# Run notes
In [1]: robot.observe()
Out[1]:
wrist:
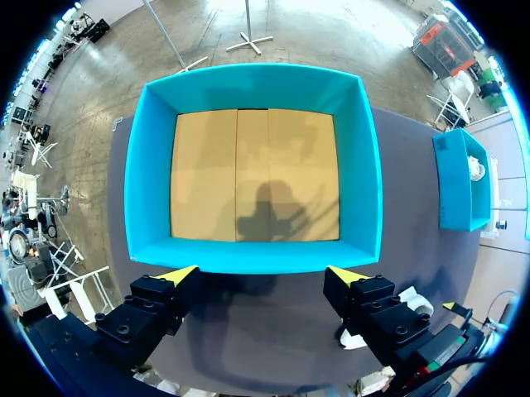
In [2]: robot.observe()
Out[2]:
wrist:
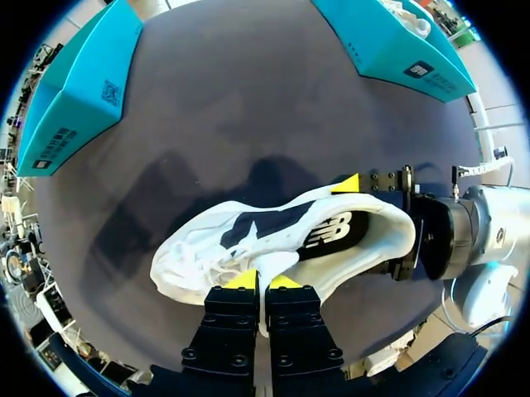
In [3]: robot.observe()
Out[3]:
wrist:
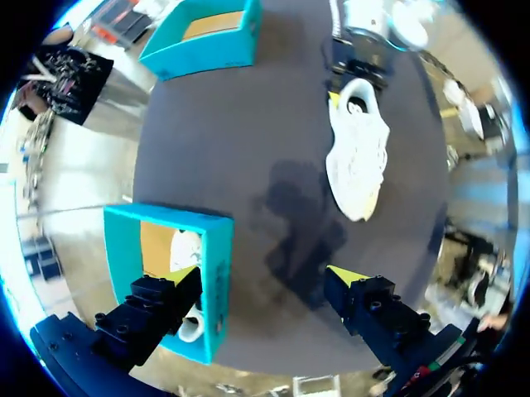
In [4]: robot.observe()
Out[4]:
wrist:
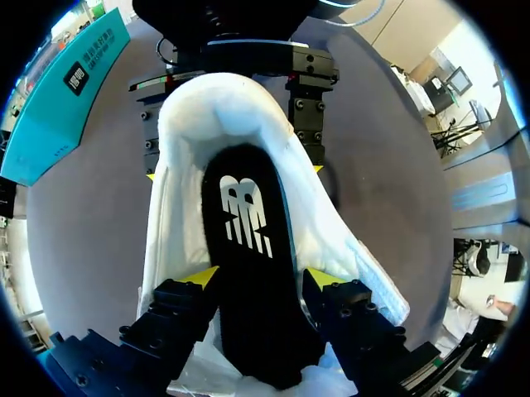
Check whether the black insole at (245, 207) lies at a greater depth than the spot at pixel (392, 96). No
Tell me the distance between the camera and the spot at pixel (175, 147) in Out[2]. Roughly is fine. 21 cm
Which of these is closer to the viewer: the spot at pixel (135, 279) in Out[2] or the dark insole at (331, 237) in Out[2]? The dark insole at (331, 237) in Out[2]
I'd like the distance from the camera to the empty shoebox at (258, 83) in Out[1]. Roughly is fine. 25 cm
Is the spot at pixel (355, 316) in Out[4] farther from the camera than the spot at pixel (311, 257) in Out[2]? No
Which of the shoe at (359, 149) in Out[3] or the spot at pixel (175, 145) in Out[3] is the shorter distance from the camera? The shoe at (359, 149) in Out[3]
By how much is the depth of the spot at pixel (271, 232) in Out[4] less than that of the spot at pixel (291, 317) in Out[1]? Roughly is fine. 23 cm
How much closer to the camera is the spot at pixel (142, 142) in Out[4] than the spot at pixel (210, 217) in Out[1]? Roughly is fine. 18 cm
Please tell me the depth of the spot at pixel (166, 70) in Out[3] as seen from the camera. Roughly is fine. 35 cm
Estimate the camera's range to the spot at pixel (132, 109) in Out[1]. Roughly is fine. 102 cm
